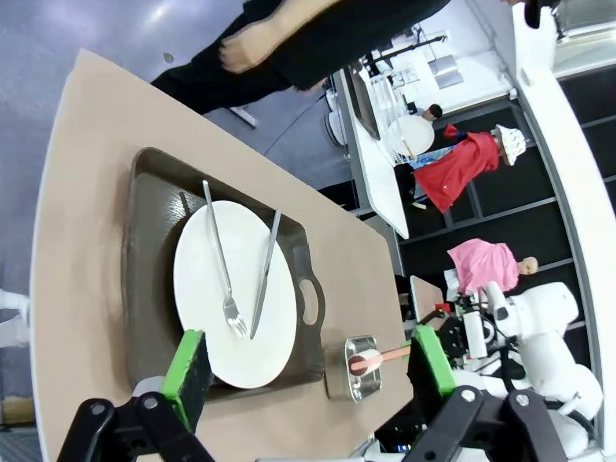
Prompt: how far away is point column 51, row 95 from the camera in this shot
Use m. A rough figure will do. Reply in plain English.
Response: The distance between the lens and point column 51, row 95 is 1.11m.

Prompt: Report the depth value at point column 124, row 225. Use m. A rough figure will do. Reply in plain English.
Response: Point column 124, row 225 lies at roughly 0.34m from the camera.

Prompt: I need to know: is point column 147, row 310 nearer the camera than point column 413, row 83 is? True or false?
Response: true

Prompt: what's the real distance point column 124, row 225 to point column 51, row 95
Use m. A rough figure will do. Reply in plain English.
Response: The segment joining point column 124, row 225 and point column 51, row 95 has a length of 1.24m.

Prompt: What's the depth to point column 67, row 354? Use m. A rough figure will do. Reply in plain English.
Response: Point column 67, row 354 lies at roughly 0.26m from the camera.

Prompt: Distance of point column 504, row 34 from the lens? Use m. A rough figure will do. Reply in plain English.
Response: The distance from the camera to point column 504, row 34 comes out to 3.42m.

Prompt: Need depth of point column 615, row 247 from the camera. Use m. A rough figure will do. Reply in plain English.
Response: The camera is separated from point column 615, row 247 by 3.07m.

